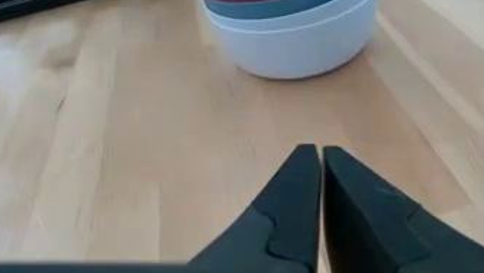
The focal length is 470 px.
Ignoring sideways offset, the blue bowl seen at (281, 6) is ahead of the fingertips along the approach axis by 25.8 centimeters.
